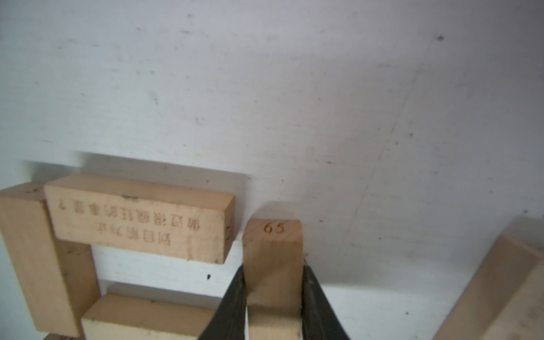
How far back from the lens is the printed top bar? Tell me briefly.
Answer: Estimated at 3 inches.
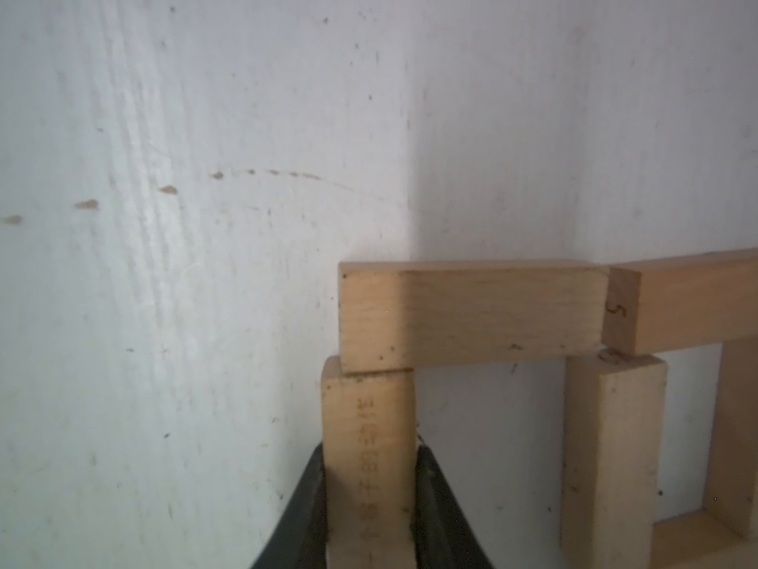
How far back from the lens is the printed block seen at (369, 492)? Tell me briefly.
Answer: Estimated at 3 inches.
